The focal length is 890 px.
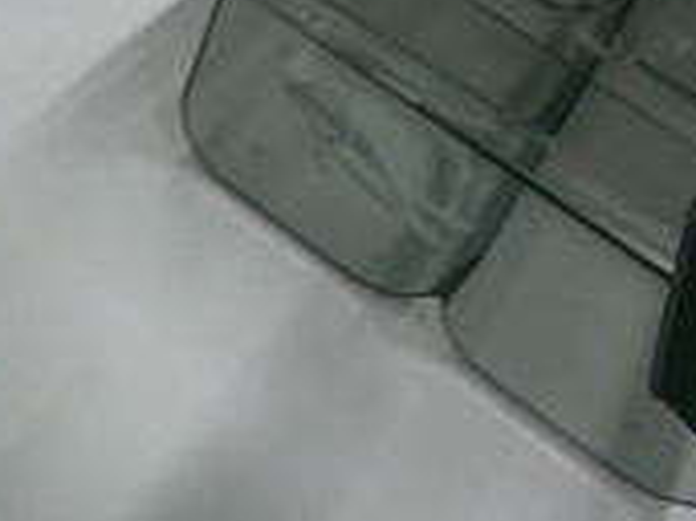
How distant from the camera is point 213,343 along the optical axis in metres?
0.16

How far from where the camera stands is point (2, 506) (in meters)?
0.13

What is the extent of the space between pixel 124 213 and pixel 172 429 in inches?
1.68

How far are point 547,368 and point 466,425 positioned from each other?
18 mm

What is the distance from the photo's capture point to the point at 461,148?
0.469 ft

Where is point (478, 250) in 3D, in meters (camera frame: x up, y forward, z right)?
(0.002, 0.157, 0.021)

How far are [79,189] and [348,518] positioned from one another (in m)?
0.07

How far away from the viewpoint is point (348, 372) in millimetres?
166

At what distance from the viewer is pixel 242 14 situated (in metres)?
0.14

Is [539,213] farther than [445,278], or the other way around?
[445,278]

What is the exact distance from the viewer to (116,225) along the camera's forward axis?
0.528 feet

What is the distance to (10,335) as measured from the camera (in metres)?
0.14

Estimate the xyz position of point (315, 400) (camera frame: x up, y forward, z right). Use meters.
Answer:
(-0.024, 0.159, -0.006)

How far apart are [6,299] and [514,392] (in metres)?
0.10

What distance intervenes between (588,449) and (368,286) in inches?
1.94

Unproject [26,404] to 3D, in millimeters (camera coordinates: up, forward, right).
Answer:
(-23, 136, -51)

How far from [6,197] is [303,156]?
55 millimetres

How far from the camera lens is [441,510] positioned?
0.521 ft

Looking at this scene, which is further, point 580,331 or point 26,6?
point 26,6

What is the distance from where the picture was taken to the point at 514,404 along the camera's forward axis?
0.582 feet

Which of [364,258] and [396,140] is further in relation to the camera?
[364,258]
